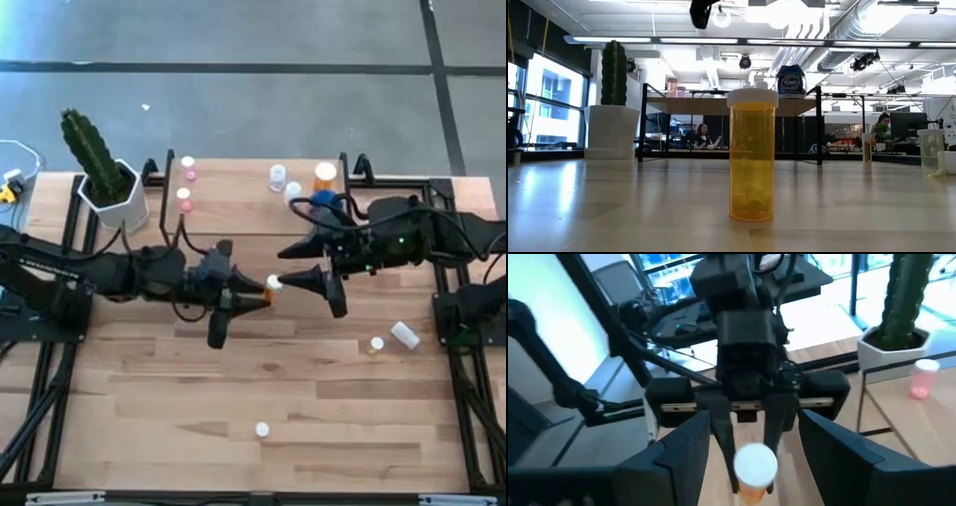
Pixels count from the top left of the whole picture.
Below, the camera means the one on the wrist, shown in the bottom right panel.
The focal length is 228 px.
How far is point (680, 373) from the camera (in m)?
0.625
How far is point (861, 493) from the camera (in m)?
0.063
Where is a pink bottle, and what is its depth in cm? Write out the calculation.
Position in the image: (925, 380)
Opposite edges: (914, 398), (929, 359)
Size in the image = sqrt((929 - 914)^2 + (398 - 359)^2) = 42 px
Real size: about 6.5 cm
Distance from the camera = focal length * real size / size in the image = 228 * 6.5 / 42 = 35.3 cm
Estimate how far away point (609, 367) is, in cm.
295.9
